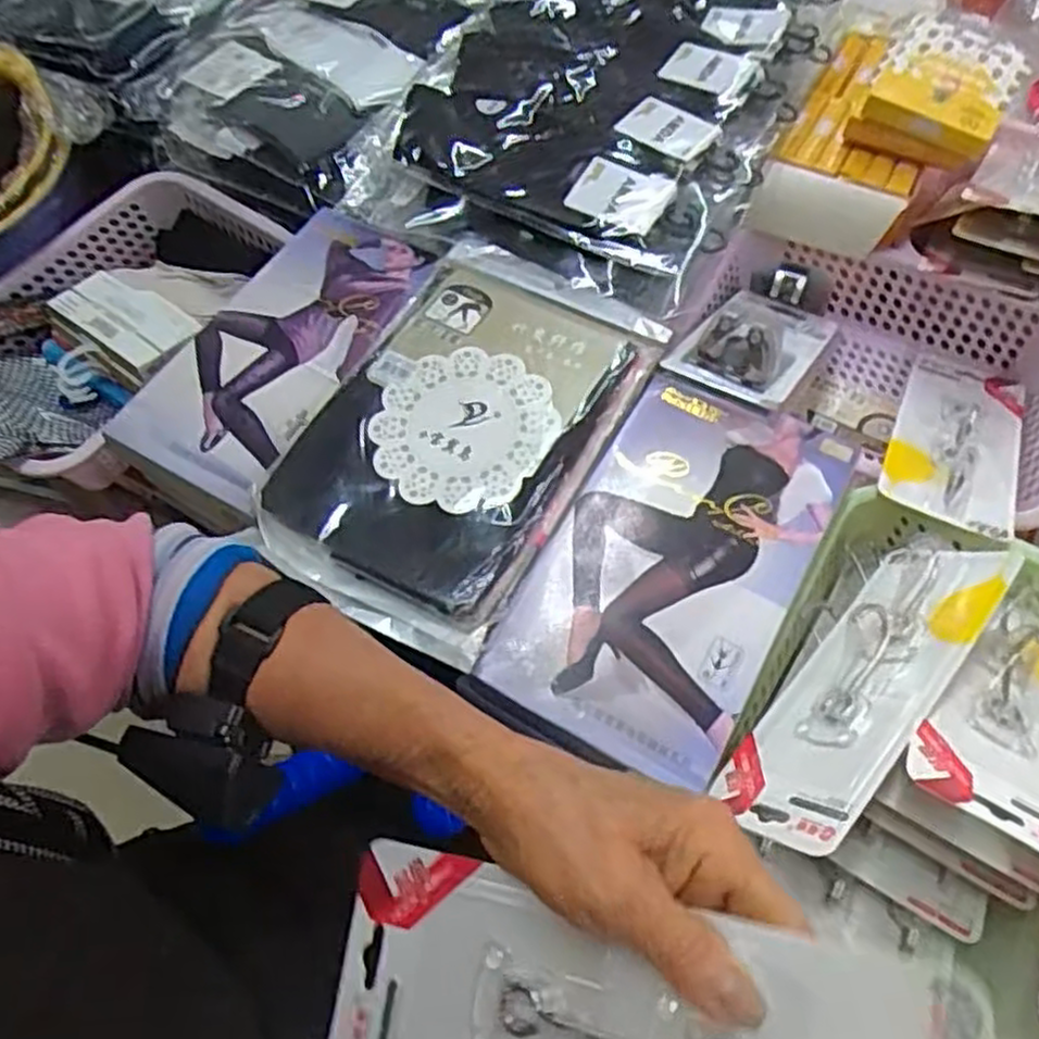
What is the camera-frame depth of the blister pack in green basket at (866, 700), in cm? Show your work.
Opposite edges: (960, 550), (762, 837)
True size parallel to the image plane ≈ 20.5 cm
Apparent size = sqrt((960 - 762)^2 + (837 - 550)^2) = 349 px
Focal length ≈ 820 px
Distance = focal length * true size / apparent size = 820 * 20.5 / 349 = 48.2 cm
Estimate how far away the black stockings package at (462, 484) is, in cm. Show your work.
Opposite edges: (548, 281), (345, 613)
True size parallel to the image plane ≈ 26.7 cm
Apparent size = sqrt((548 - 345)^2 + (613 - 281)^2) = 389 px
Distance = focal length * true size / apparent size = 820 * 26.7 / 389 = 56.3 cm
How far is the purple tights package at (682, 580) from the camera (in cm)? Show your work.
Opposite edges: (735, 404), (576, 755)
True size parallel to the image plane ≈ 24.3 cm
Apparent size = sqrt((735 - 576)^2 + (755 - 404)^2) = 385 px
Distance = focal length * true size / apparent size = 820 * 24.3 / 385 = 51.8 cm
